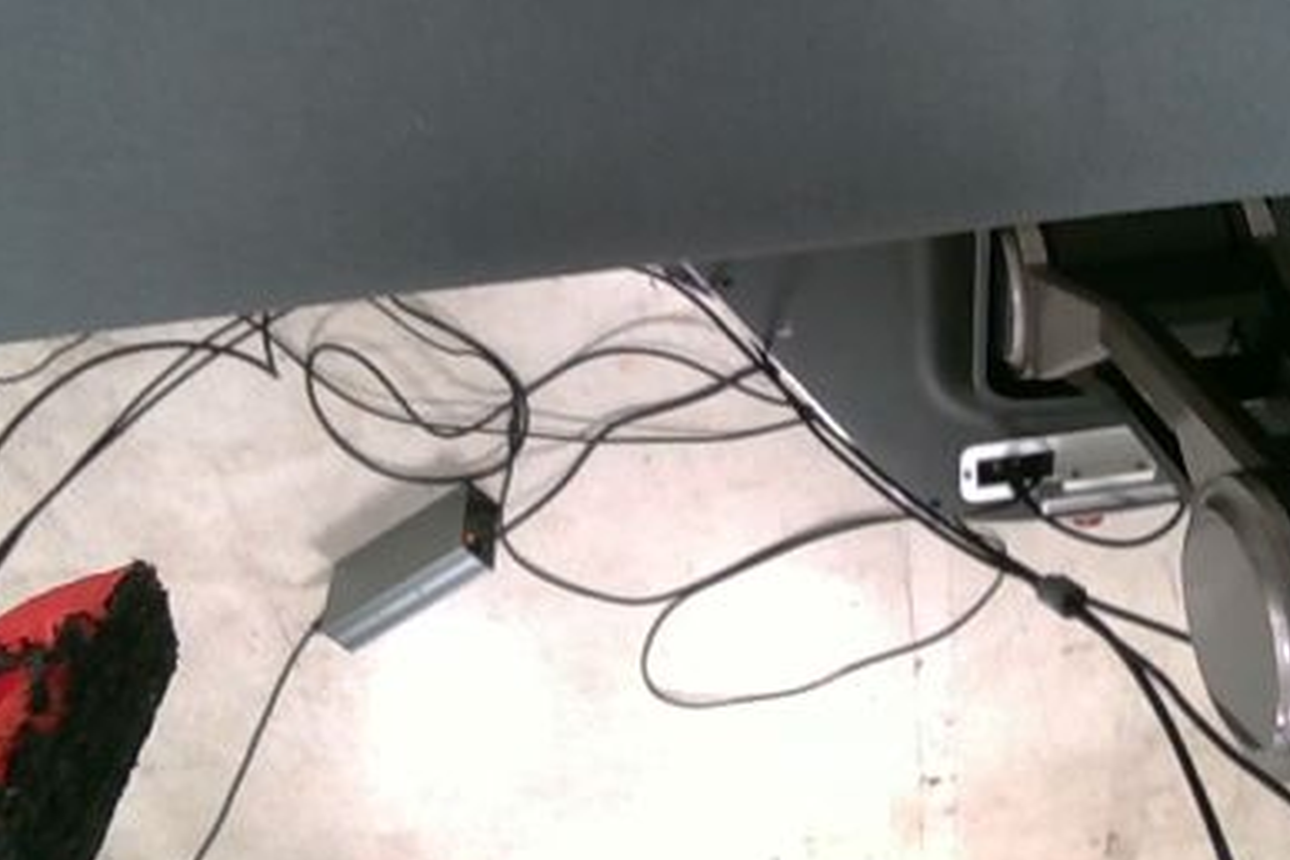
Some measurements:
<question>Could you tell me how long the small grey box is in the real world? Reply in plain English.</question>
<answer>Physically, the small grey box is about 0.22 m in length.</answer>
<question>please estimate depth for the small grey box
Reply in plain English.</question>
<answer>The image puts the small grey box at a depth of 1.35 m.</answer>
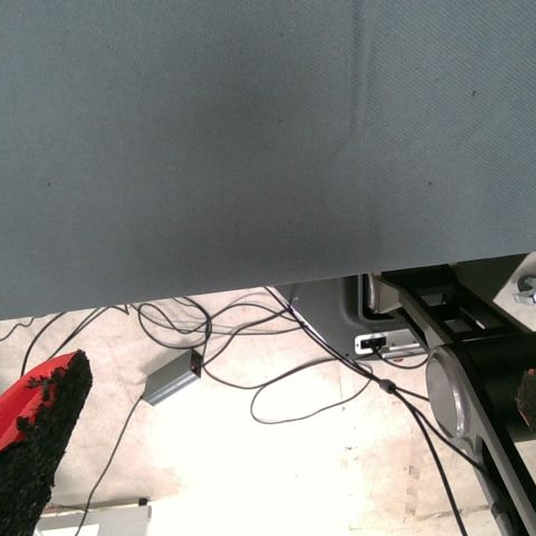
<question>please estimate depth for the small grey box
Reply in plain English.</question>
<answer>The image puts the small grey box at a depth of 1.35 m.</answer>
